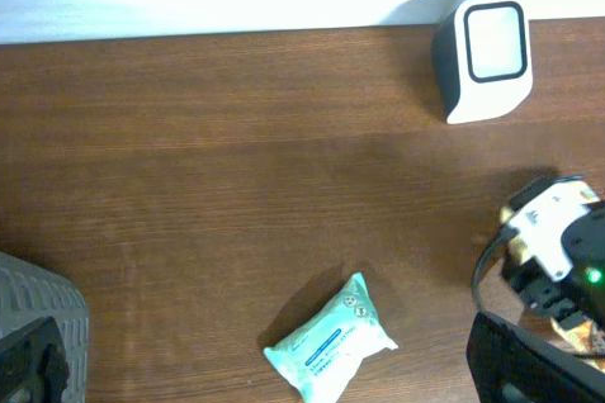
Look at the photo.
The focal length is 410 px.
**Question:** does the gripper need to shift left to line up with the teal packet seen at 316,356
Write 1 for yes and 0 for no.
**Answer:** 0

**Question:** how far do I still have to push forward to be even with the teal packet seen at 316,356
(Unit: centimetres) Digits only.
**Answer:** 23.0

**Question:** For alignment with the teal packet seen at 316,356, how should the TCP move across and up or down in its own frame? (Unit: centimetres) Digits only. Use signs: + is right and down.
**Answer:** [4.7, 26.0]

